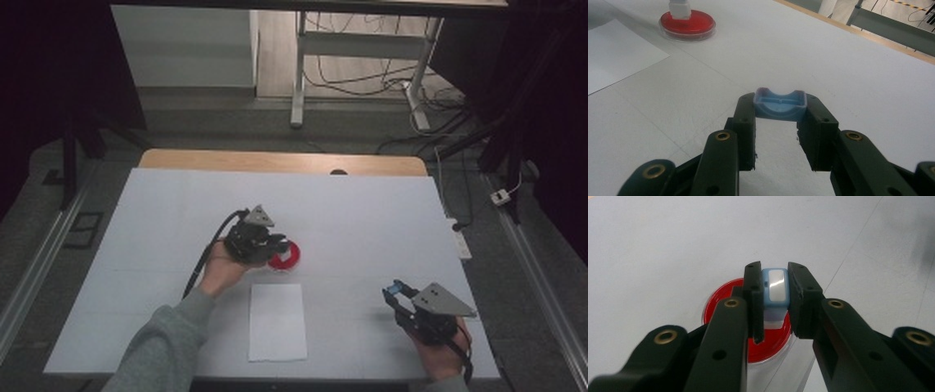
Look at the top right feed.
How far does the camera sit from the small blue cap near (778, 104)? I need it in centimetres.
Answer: 9.3 centimetres.
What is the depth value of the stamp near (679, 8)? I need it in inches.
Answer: 9.4 inches.
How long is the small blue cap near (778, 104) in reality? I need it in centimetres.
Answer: 2.7 centimetres.
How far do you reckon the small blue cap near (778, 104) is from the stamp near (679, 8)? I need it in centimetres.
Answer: 22.5 centimetres.
